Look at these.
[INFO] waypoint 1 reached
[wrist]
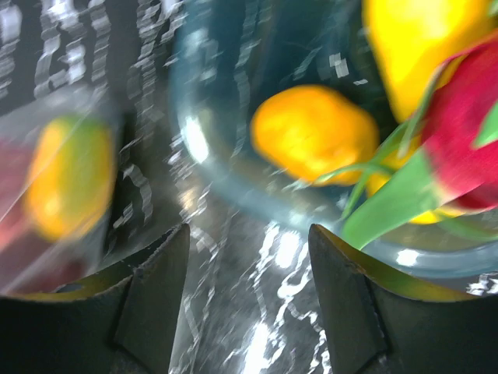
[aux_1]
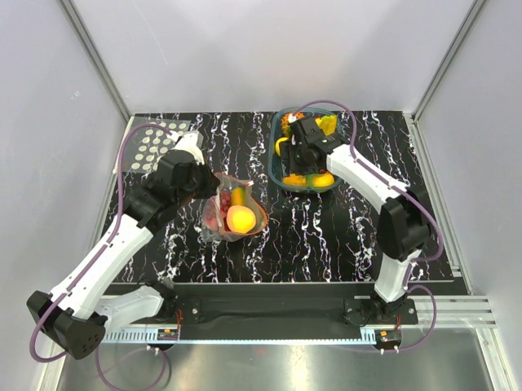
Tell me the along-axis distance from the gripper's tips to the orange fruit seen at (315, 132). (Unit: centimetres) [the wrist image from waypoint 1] 7.6 cm
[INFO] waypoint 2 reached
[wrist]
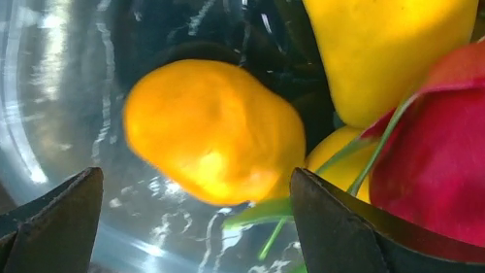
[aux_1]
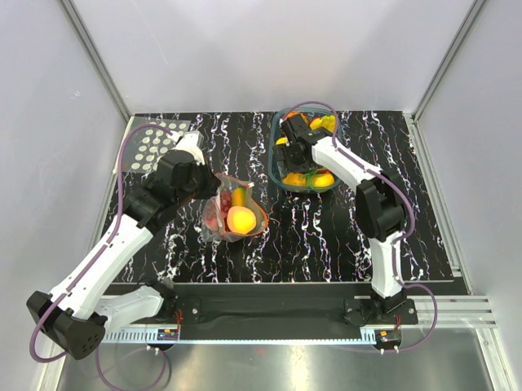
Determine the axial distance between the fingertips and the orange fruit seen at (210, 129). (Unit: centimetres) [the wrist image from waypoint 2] 2.2 cm
